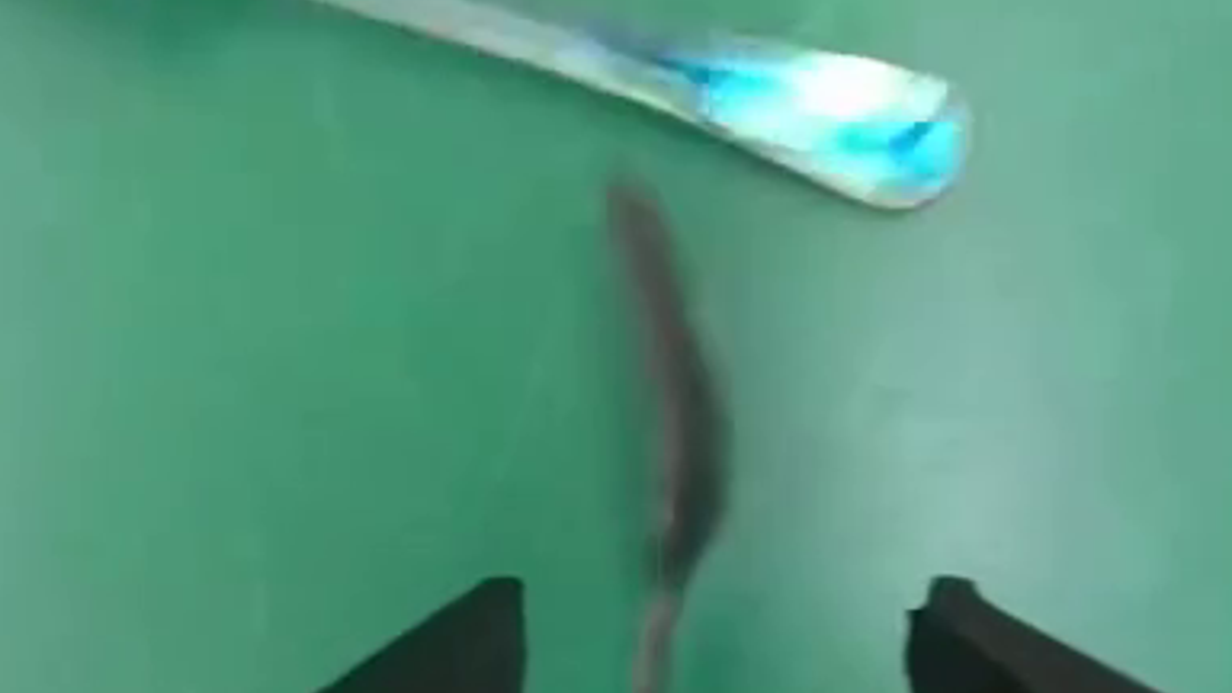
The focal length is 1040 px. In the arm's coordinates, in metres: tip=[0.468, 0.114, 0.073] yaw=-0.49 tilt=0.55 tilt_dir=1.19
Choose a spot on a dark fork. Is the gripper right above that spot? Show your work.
Dark fork: pixel (662, 521)
Where the gripper would land: (710, 631)
Error right in the image: about -0.008 m
Error up in the image: about 0.019 m
Image right, in the arm's axes = (cos(yaw), sin(yaw)) = (cos(-0.49), sin(-0.49)) = (0.882, -0.471)
Image up, in the arm's axes = (-sin(yaw), cos(yaw)) = (0.471, 0.882)
Move = error right * image right + error up * image up = -0.008 * (0.882, -0.471) + 0.019 * (0.471, 0.882) = (0.002, 0.021) m
Target = tip + move = (0.468, 0.114) + (0.002, 0.021) = (0.470, 0.135) m
Distance to move = sqrt(0.002^2 + 0.021^2) = 0.021 m
Lined up (within 0.02 m)? 0.021 >= 0.02, so no
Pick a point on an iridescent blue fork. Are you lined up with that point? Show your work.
Iridescent blue fork: pixel (514, 33)
Where the gripper would land: (710, 631)
Error right in the image: about -0.035 m
Error up in the image: about 0.107 m
Image right, in the arm's axes = (cos(yaw), sin(yaw)) = (cos(-0.49), sin(-0.49)) = (0.882, -0.471)
Image up, in the arm's axes = (-sin(yaw), cos(yaw)) = (0.471, 0.882)
Move = error right * image right + error up * image up = -0.035 * (0.882, -0.471) + 0.107 * (0.471, 0.882) = (0.020, 0.111) m
Target = tip + move = (0.468, 0.114) + (0.020, 0.111) = (0.488, 0.225) m
Distance to move = sqrt(0.020^2 + 0.111^2) = 0.113 m
Lined up (within 0.02 m)? 0.113 >= 0.02, so no
